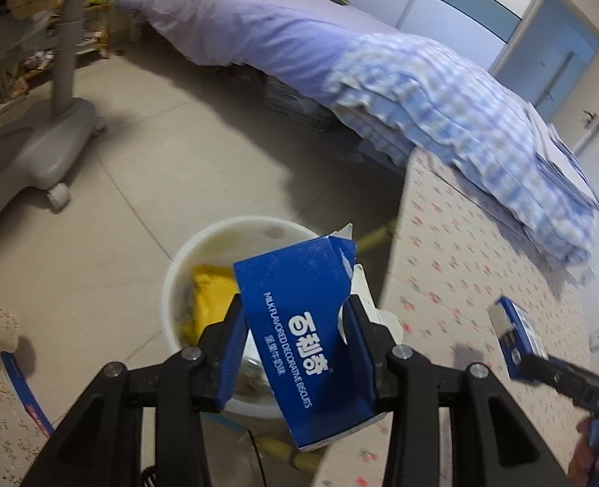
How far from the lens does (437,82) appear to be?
1.302 feet

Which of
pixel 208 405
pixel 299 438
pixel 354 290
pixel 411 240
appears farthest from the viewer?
pixel 411 240

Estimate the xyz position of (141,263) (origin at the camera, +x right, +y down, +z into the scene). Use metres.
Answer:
(-0.327, 0.044, 0.490)

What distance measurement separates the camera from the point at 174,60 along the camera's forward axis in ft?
3.12

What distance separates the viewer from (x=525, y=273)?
385mm

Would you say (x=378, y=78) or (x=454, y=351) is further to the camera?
(x=378, y=78)

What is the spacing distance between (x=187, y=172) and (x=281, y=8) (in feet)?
1.81

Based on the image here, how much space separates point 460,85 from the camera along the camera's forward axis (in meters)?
0.39

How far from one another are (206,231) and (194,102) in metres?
0.81

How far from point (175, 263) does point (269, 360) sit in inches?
5.60

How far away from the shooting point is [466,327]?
0.885 ft

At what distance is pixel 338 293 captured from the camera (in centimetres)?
11.3

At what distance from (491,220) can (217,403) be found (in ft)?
1.75

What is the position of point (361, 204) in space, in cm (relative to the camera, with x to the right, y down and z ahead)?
(18.4, -11.5, 78.7)

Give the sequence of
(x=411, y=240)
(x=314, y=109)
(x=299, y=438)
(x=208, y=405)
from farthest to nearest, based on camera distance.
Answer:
(x=314, y=109) → (x=411, y=240) → (x=299, y=438) → (x=208, y=405)

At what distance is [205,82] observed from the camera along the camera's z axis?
2.949 feet

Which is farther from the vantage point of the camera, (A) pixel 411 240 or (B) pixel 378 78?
(B) pixel 378 78

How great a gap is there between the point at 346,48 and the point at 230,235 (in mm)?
533

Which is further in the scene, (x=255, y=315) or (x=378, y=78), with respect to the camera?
(x=378, y=78)

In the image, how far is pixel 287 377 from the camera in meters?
0.10

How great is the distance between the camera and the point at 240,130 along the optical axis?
2.605 feet

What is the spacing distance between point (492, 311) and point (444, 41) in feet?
7.85

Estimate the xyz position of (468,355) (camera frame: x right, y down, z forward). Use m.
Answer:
(0.198, 0.132, 0.250)
